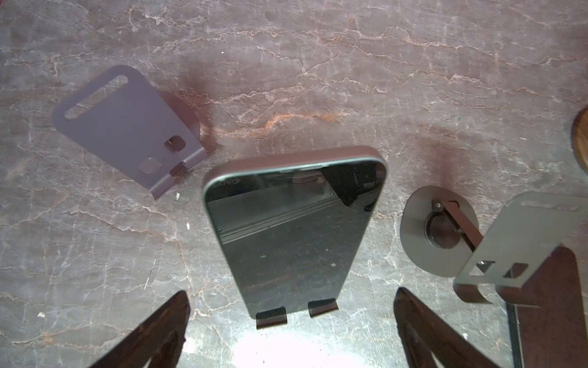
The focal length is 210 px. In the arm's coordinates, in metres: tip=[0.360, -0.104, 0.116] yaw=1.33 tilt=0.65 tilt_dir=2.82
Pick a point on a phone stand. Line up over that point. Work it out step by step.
Phone stand: at (272, 315)
Going straight down, the gripper lands at: (286, 282)
Error right in the picture ≈ -0.009 m
Error up in the picture ≈ -0.035 m
Picture right, in the arm's axes = (cos(yaw), sin(yaw)) = (cos(1.33), sin(1.33)) = (0.238, 0.971)
Picture up, in the arm's axes = (-sin(yaw), cos(yaw)) = (-0.971, 0.238)
Move = error right * picture right + error up * picture up = -0.009 * (0.238, 0.971) + (-0.035) * (-0.971, 0.238) = (0.032, -0.017) m
Goal = tip + move = (0.360, -0.104) + (0.032, -0.017) = (0.392, -0.121) m
Distance to move = sqrt(0.032^2 + (-0.017)^2) = 0.036 m
Lined up before moving (within 0.02 m)? 0.036 >= 0.02, so no
